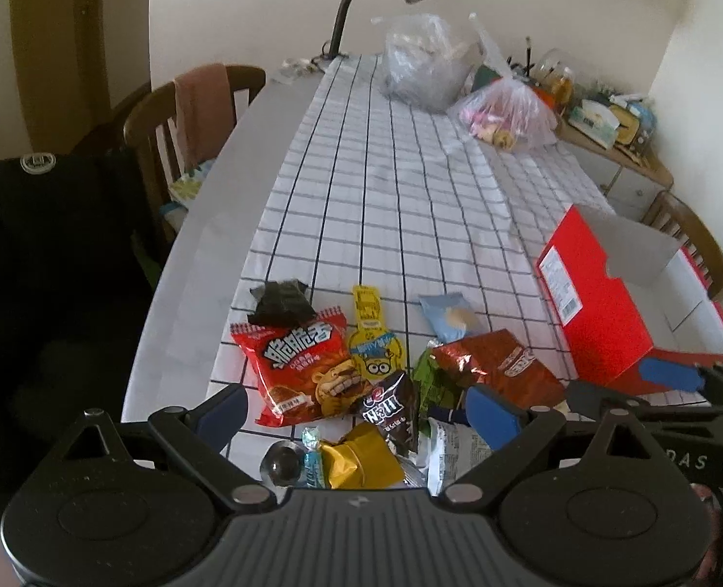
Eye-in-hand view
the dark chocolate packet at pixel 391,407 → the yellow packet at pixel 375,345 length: 9 cm
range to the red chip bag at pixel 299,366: 27 cm
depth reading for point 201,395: 27 cm
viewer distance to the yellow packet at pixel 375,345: 32 cm
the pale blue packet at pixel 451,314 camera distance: 35 cm
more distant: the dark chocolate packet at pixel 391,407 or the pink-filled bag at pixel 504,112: the pink-filled bag
